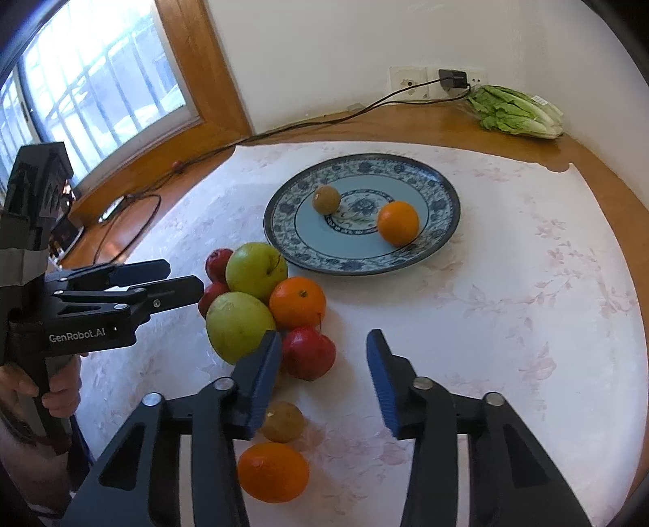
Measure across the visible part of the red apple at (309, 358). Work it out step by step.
Real span ~ 3.1 cm
Endpoints: (309, 381), (310, 326)
Span in the image = sqrt((310 - 309)**2 + (381 - 326)**2) = 55 px
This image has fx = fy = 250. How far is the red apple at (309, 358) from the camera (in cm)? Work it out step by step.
Depth = focal length * real span / span in the image = 250 * 3.1 / 55 = 14.1 cm
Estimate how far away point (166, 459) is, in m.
0.047
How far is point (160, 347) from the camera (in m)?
0.180
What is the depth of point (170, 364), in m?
0.167
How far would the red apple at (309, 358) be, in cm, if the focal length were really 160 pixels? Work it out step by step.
Depth = focal length * real span / span in the image = 160 * 3.1 / 55 = 9.0 cm
